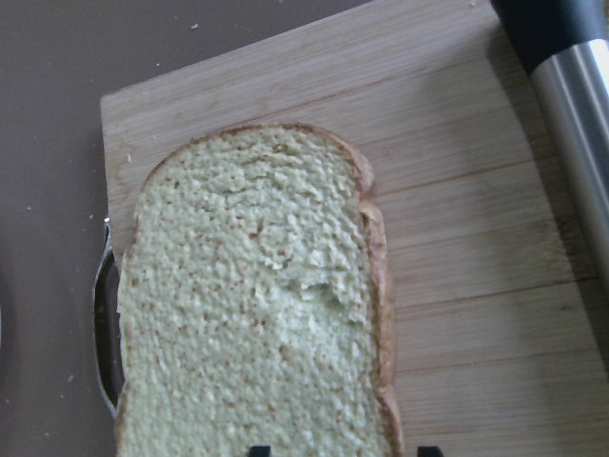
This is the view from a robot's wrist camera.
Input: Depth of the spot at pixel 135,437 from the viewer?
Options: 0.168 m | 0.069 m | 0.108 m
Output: 0.168 m
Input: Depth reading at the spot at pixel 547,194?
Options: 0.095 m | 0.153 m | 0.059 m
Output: 0.153 m
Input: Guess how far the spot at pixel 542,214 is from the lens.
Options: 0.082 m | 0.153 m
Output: 0.153 m
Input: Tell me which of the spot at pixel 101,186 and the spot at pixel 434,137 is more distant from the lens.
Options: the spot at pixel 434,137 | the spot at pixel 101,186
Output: the spot at pixel 101,186
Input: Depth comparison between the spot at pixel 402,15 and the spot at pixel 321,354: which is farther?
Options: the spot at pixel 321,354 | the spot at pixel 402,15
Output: the spot at pixel 402,15
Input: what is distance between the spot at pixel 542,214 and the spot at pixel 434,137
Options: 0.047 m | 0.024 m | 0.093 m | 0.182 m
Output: 0.047 m
